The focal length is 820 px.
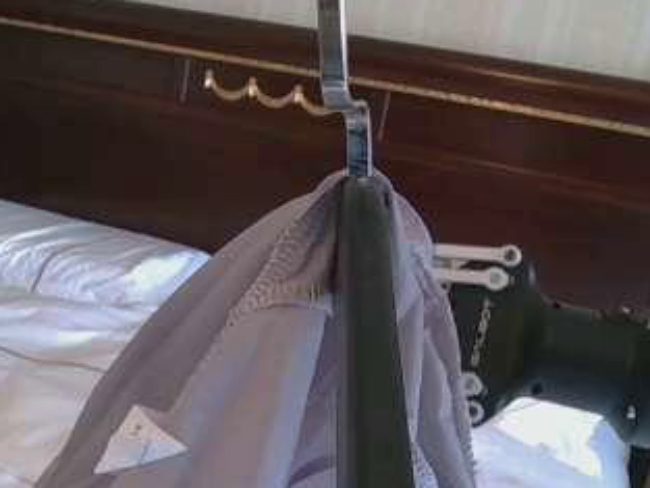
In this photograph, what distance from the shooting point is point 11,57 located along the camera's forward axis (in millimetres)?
2109

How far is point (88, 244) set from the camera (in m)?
1.780

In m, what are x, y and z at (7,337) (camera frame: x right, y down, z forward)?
(-0.423, 0.125, 1.084)

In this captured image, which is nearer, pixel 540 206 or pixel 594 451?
pixel 594 451

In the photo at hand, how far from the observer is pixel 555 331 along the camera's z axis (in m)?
0.388

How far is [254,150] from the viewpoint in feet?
6.191

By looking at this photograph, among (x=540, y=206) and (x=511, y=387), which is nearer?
(x=511, y=387)

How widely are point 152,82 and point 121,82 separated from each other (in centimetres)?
8.6

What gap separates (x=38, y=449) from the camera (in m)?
0.840

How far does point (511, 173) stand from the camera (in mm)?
1679

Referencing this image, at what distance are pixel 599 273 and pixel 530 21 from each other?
1.709ft

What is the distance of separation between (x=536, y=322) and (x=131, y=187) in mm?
1732

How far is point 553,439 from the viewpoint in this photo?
1244 mm

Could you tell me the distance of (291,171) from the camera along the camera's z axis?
1859mm

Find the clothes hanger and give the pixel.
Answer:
(333, 21)

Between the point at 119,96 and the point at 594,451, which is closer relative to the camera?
the point at 594,451

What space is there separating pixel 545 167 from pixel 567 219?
11.2 cm

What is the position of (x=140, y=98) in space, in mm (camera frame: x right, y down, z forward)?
(-434, -336, 1985)
